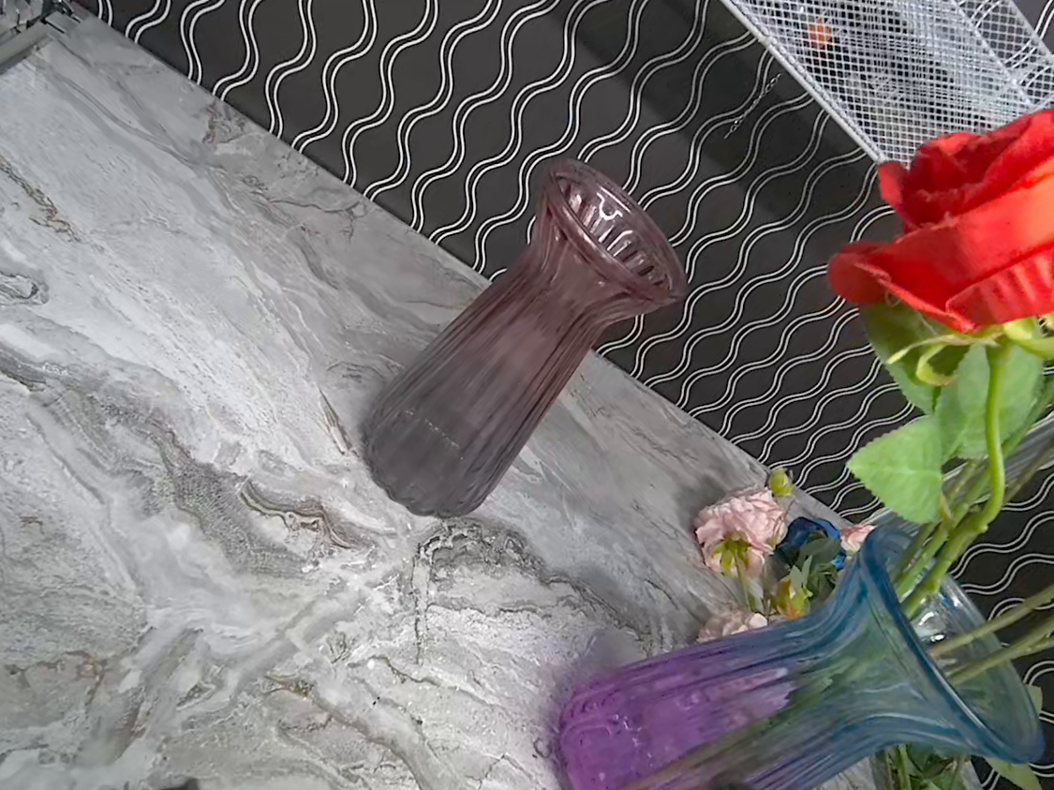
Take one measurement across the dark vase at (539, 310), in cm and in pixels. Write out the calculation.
Actual size ≈ 22.6 cm
Edges: (375, 478), (639, 208)
Apparent size = √((639 - 375)² + (478 - 208)²) = 378 px
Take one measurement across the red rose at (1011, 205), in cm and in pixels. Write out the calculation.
Actual size ≈ 5.3 cm
Edges: (993, 132), (1040, 314)
Apparent size = √((1040 - 993)² + (314 - 132)²) = 188 px
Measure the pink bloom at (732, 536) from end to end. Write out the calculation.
Actual size ≈ 10.0 cm
Edges: (711, 567), (766, 489)
Apparent size = √((766 - 711)² + (567 - 489)²) = 95 px
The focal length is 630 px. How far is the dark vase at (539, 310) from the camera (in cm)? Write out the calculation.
Depth = focal length × actual size / apparent size = 630 × 22.6 / 378 = 37.7 cm
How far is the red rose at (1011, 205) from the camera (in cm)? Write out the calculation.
Depth = focal length × actual size / apparent size = 630 × 5.3 / 188 = 17.8 cm
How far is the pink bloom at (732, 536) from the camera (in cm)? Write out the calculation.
Depth = focal length × actual size / apparent size = 630 × 10.0 / 95 = 66.3 cm
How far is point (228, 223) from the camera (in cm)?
49.9
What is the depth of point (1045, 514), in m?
0.821
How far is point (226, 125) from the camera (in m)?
0.562
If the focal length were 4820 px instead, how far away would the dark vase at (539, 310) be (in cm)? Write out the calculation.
Depth = focal length × actual size / apparent size = 4820 × 22.6 / 378 = 288.2 cm
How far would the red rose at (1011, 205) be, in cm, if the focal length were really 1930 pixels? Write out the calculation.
Depth = focal length × actual size / apparent size = 1930 × 5.3 / 188 = 54.4 cm
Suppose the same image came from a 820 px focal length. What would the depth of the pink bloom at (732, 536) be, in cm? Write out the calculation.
Depth = focal length × actual size / apparent size = 820 × 10.0 / 95 = 86.3 cm
